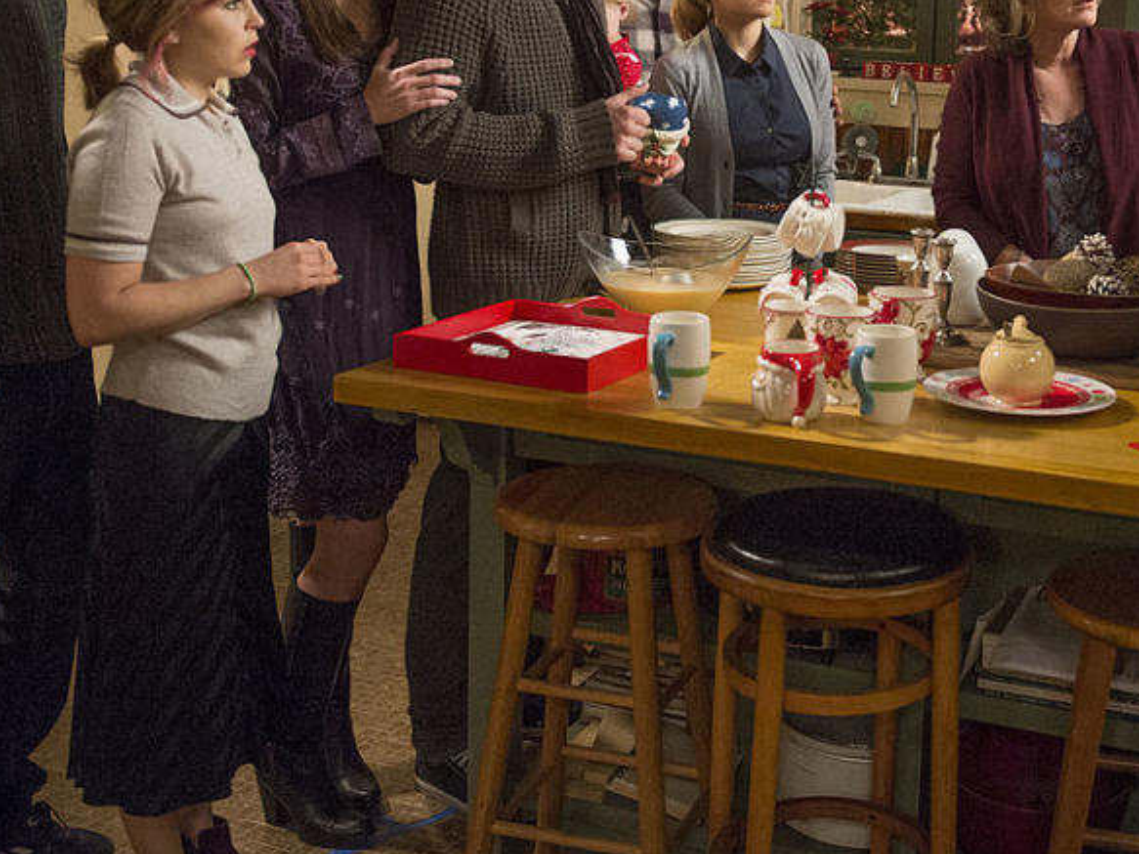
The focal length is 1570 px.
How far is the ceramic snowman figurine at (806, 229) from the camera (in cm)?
284.2
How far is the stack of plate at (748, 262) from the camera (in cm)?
303.7
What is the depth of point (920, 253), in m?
2.594
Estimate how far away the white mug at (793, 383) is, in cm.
220.5
